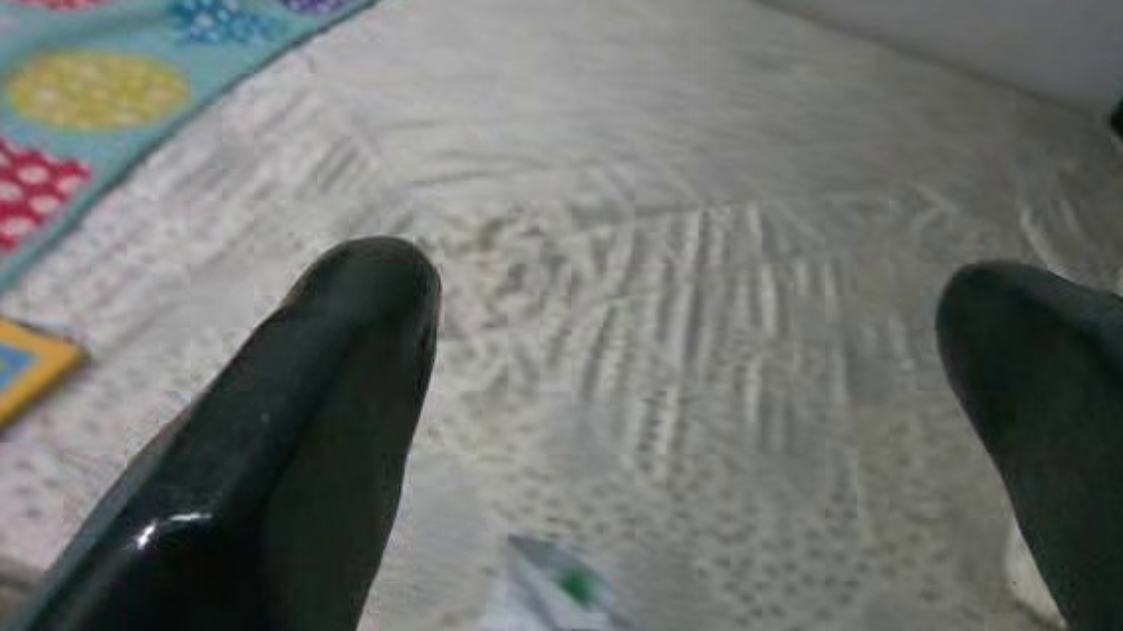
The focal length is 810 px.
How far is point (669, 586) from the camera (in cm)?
49.5
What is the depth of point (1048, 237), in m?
1.086
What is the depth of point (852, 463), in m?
0.626
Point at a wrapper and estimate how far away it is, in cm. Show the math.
Position in the image: (558, 620)
Edges: (481, 621), (614, 621)
Size in the image = 614 − 481 = 133 px
Actual size ≈ 7.7 cm
Depth = focal length × actual size ÷ size in the image = 810 × 7.7 ÷ 133 = 46.9 cm
